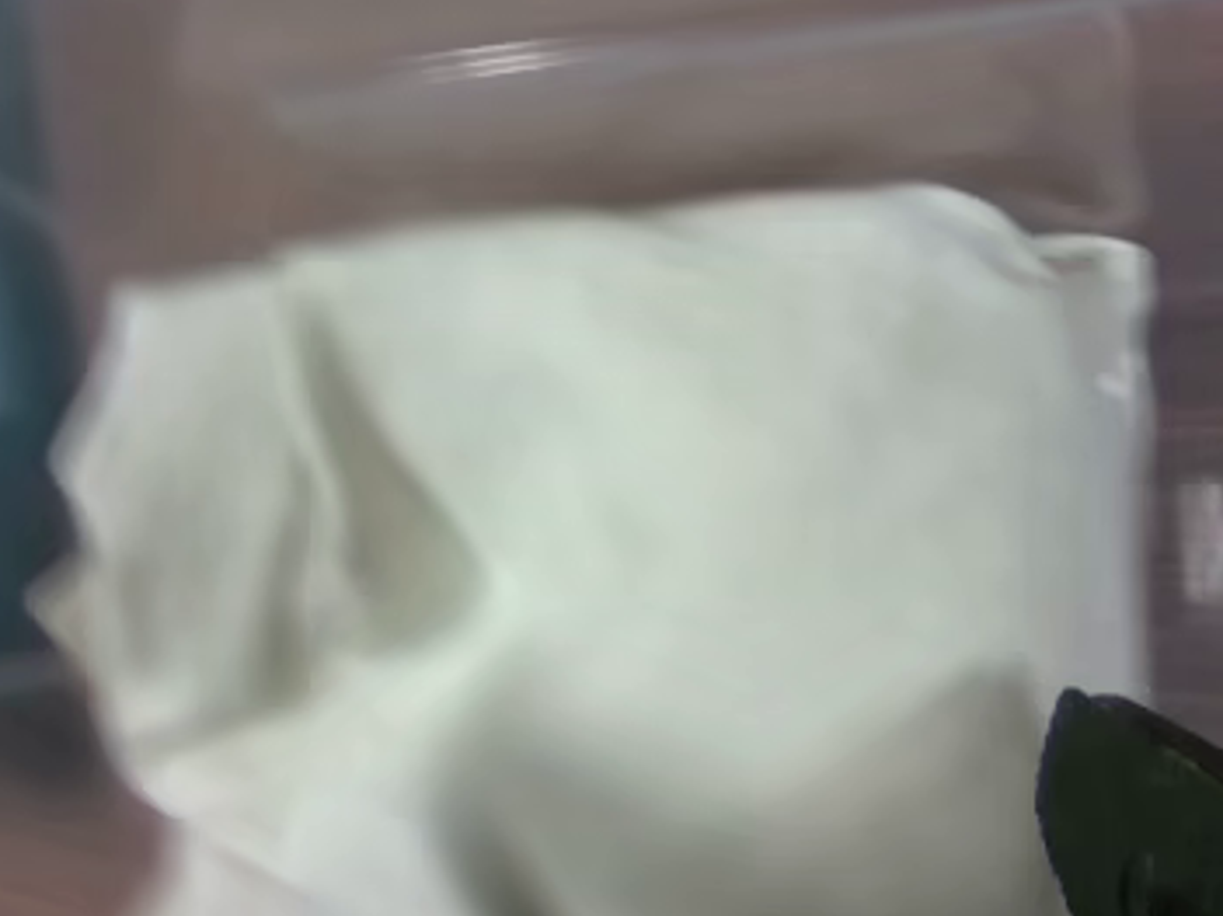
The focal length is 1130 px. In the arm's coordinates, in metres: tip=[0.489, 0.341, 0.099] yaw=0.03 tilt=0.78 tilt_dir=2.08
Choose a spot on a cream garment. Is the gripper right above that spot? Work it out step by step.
Cream garment: at (583, 604)
Where the gripper would land: (670, 707)
Error right in the picture ~ -0.011 m
Error up in the picture ~ 0.011 m
Picture right, in the arm's axes = (cos(yaw), sin(yaw)) = (cos(0.03), sin(0.03)) = (1.000, 0.030)
Picture up, in the arm's axes = (-sin(yaw), cos(yaw)) = (-0.030, 1.000)
Move = error right * picture right + error up * picture up = -0.011 * (1.000, 0.030) + 0.011 * (-0.030, 1.000) = (-0.011, 0.011) m
Goal = tip + move = (0.489, 0.341) + (-0.011, 0.011) = (0.478, 0.352) m
Length of the move = sqrt((-0.011)**2 + 0.011**2) = 0.016 m
Lined up (within 0.02 m)? 0.016 < 0.02, so yes
